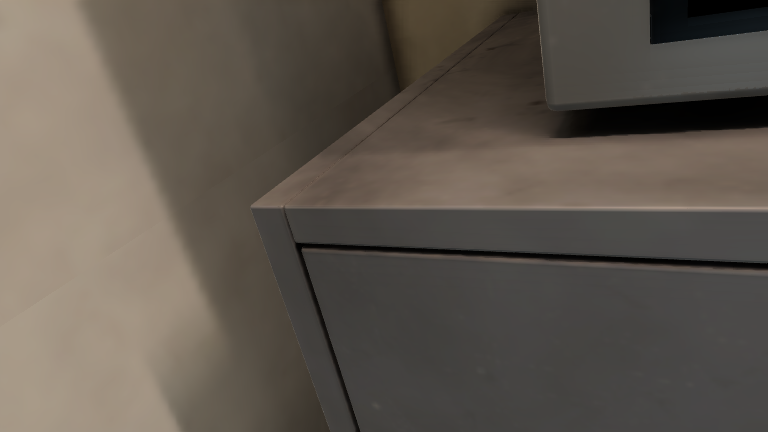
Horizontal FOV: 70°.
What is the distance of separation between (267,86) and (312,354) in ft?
1.082

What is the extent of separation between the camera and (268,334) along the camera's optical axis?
0.585 metres

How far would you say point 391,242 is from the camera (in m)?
0.277

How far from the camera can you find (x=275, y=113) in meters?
0.591

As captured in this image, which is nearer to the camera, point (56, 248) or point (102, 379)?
point (56, 248)

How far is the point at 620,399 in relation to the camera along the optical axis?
0.263m

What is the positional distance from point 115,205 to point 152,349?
0.405ft

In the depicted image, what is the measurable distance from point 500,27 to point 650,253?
0.494 m

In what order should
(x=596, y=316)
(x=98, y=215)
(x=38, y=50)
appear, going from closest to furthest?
1. (x=596, y=316)
2. (x=38, y=50)
3. (x=98, y=215)

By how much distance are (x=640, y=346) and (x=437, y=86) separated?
0.922 ft

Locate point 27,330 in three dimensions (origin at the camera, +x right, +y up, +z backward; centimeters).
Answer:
(-23.8, -7.6, -36.9)

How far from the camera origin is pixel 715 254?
0.691 feet

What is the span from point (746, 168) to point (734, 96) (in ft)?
0.149

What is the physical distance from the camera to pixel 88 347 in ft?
1.335

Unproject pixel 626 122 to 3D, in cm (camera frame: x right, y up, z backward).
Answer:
(13.0, 5.0, -29.6)

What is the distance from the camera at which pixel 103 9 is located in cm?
41.4

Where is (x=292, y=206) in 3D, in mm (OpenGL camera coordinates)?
(-49, 5, -295)

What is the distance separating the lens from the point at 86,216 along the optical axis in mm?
404

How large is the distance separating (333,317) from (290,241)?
0.053m

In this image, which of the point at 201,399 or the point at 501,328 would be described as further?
the point at 201,399

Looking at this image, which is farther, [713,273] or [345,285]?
[345,285]

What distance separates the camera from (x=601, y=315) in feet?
0.804

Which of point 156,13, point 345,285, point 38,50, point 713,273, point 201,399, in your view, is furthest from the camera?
point 201,399
